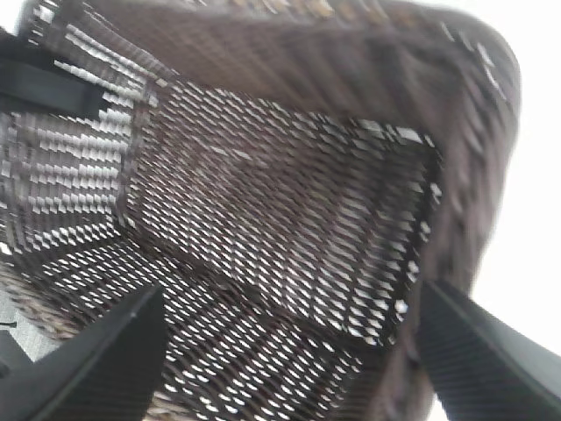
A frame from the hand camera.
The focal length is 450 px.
**Question:** What's the depth to point (138, 363)?
**Answer:** roughly 101 mm

**Question:** What's the range from the camera to point (199, 189)?
**Answer:** roughly 385 mm

**Question:** How far back from the lens is point (286, 282)?
**Answer:** roughly 333 mm

**Question:** please estimate depth for point (521, 253)
**Answer:** roughly 264 mm

**Question:** depth of point (350, 267)
**Answer:** roughly 312 mm

**Question:** How far does point (139, 105) lie from the point of view of this shot?
**Answer:** roughly 371 mm

